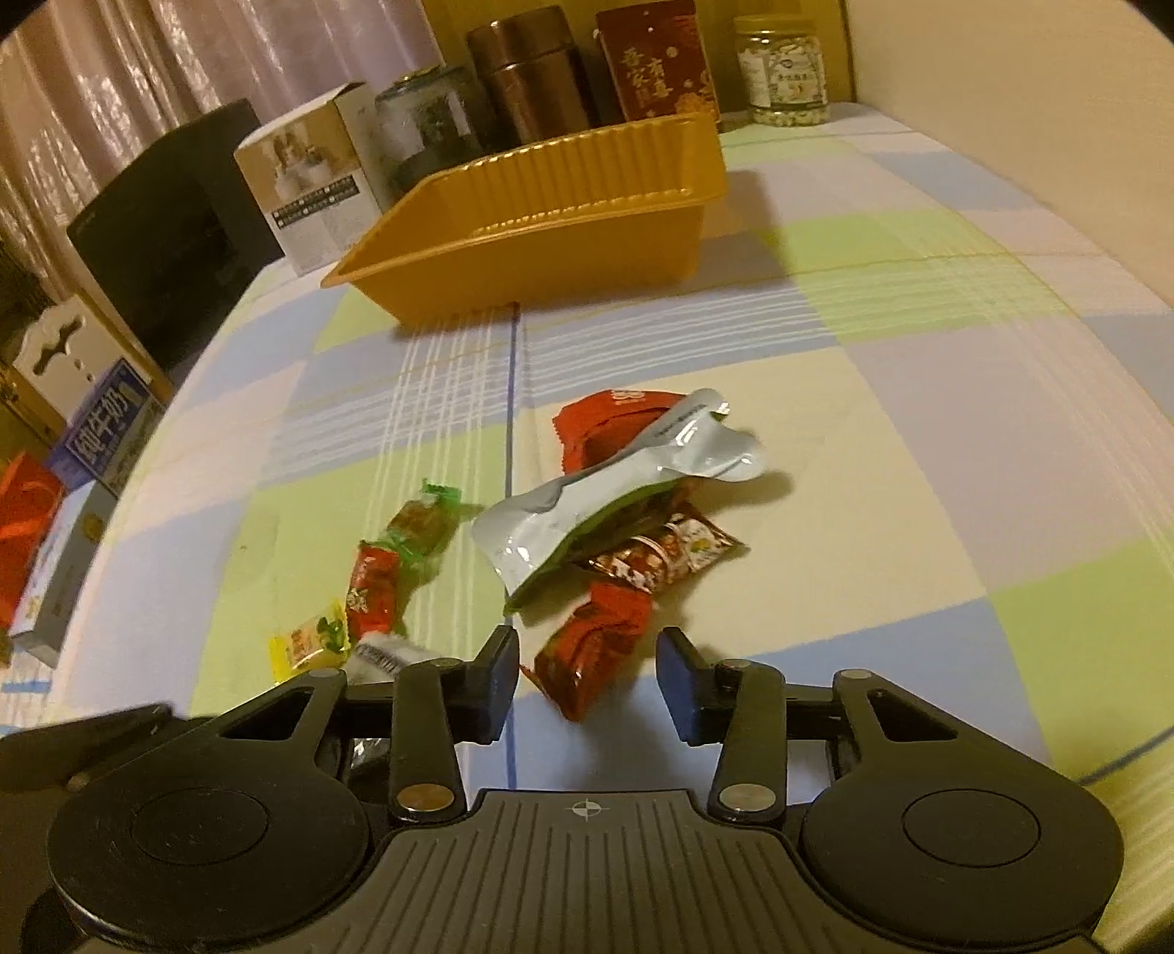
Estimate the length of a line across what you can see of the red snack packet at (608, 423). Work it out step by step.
Real size ≈ 5.4 cm
Opposite edges: (562, 443), (676, 394)
Apparent size = √((676 - 562)² + (443 - 394)²) = 124 px
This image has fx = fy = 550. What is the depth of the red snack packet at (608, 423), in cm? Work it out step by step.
Depth = focal length × real size / apparent size = 550 × 5.4 / 124 = 24.0 cm
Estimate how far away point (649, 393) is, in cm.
23.2
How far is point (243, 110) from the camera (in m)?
0.66
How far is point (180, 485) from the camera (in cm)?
34.3
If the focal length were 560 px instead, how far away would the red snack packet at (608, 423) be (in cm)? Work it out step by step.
Depth = focal length × real size / apparent size = 560 × 5.4 / 124 = 24.4 cm
